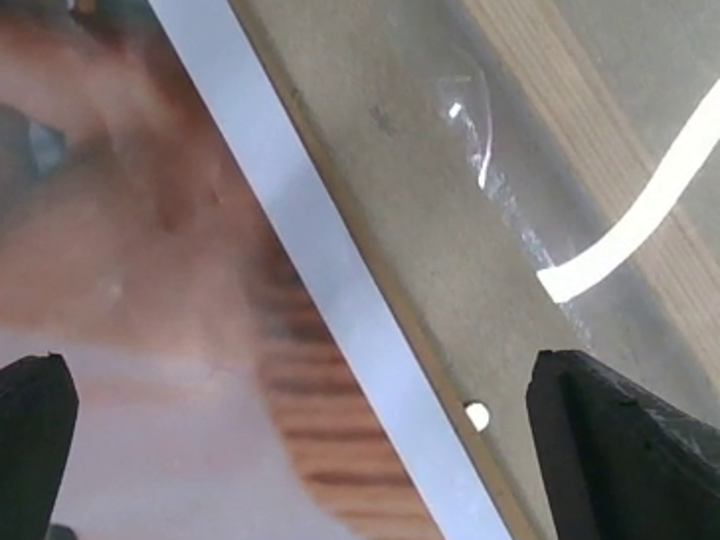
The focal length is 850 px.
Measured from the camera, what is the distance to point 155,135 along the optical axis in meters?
0.203

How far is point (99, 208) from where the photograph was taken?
0.208 meters

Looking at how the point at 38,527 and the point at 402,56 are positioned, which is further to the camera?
the point at 402,56

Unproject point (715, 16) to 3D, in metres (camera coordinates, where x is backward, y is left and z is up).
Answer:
(-0.202, -0.085, 0.061)

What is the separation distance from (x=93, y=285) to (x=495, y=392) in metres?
0.108

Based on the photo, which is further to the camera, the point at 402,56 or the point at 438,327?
the point at 438,327

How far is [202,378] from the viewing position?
0.222 m

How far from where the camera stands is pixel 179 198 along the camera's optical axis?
20.8cm

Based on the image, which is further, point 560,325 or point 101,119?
point 560,325

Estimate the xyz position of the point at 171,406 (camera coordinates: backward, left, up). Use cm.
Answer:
(-22.4, 5.0, -3.5)

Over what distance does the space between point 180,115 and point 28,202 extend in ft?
0.145

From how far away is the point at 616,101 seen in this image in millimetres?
207

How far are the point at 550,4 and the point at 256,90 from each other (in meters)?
0.073

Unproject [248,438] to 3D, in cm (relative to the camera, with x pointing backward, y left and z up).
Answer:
(-22.7, 3.0, -4.4)

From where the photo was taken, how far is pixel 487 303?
0.221m

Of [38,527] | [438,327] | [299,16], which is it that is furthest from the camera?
[438,327]

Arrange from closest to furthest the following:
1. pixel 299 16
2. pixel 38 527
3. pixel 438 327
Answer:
pixel 38 527 → pixel 299 16 → pixel 438 327

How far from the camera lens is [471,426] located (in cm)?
22.9

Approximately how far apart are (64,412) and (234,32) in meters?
0.096

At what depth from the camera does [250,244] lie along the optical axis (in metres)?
0.211

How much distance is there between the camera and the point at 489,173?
211 millimetres

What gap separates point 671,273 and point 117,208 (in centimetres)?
14.2
